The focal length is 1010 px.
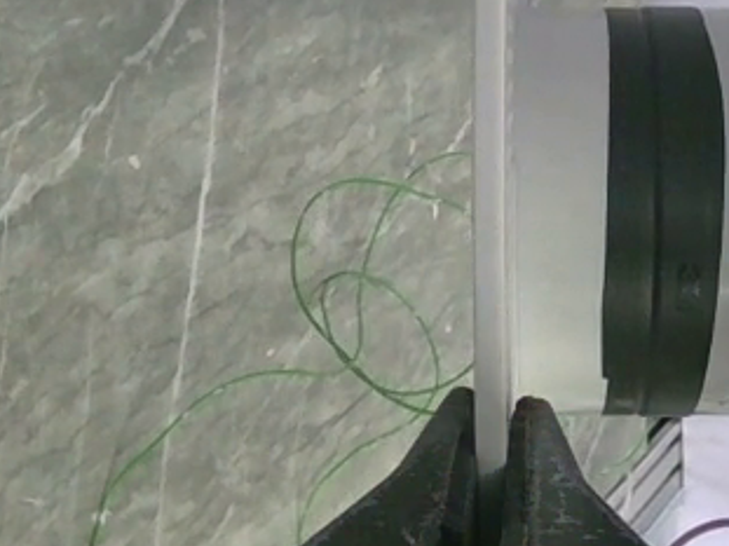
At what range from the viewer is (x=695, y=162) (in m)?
0.16

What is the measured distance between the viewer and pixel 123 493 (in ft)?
1.32

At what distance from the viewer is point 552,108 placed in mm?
162

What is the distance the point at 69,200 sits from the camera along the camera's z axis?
369 mm

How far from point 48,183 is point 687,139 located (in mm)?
256

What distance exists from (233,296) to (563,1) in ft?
1.00

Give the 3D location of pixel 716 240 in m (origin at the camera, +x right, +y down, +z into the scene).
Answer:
(0.057, -0.005, 0.158)

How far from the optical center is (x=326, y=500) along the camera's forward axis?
49.6 cm

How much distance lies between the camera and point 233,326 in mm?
435

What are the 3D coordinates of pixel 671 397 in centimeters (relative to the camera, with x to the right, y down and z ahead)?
(5.5, 2.2, 17.4)

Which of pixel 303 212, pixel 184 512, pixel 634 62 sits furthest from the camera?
pixel 303 212

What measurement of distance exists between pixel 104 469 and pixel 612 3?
44.8 centimetres

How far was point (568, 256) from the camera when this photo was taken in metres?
0.16

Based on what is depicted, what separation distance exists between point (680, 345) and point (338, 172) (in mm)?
317

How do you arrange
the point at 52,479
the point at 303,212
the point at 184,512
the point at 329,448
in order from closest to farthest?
the point at 52,479 < the point at 184,512 < the point at 303,212 < the point at 329,448

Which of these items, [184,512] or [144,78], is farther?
[184,512]

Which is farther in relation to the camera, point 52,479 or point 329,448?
point 329,448

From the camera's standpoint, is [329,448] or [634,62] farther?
[329,448]

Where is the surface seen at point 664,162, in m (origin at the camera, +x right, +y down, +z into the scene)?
(0.048, -0.018, 0.158)

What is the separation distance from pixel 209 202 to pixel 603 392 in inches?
10.48

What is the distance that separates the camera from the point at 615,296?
16.3 centimetres

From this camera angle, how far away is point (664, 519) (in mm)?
858

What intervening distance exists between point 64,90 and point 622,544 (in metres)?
0.31
